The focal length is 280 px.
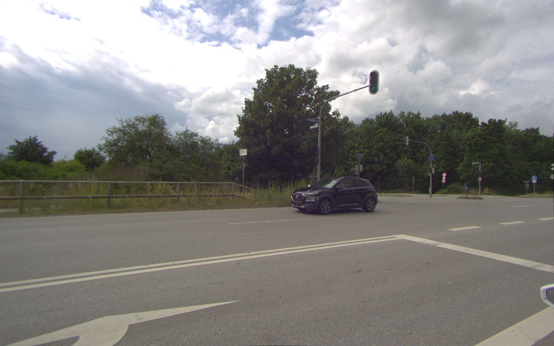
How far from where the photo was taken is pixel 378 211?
39.8 feet

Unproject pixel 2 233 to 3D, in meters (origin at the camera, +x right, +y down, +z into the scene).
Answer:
(-6.30, 1.27, 6.47)

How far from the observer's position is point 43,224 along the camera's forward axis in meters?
7.61

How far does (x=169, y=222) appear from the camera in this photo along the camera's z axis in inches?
325

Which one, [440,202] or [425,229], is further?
[440,202]

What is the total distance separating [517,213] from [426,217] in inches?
218

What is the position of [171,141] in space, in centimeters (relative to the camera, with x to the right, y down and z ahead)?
(-836, -249, 2213)

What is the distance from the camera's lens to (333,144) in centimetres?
2110

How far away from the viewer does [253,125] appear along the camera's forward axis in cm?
2056

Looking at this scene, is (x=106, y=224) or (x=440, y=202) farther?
(x=440, y=202)

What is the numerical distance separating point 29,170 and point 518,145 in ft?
254

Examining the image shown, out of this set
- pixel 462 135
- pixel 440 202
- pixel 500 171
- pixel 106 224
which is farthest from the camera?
pixel 462 135

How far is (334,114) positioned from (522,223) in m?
14.5

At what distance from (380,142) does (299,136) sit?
118 ft

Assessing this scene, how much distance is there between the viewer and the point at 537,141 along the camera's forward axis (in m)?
59.5

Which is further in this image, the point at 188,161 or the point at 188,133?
the point at 188,133

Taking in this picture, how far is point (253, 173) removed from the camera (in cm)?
2051

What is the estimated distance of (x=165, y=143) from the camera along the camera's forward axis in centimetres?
2220

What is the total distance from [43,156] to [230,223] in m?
58.8

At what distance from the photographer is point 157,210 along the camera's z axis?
1059 cm

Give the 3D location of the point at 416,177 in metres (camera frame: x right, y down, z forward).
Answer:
(23.39, 0.32, 48.26)

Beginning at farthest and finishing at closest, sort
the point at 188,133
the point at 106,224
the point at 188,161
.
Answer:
the point at 188,133, the point at 188,161, the point at 106,224

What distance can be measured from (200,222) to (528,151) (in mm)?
72822
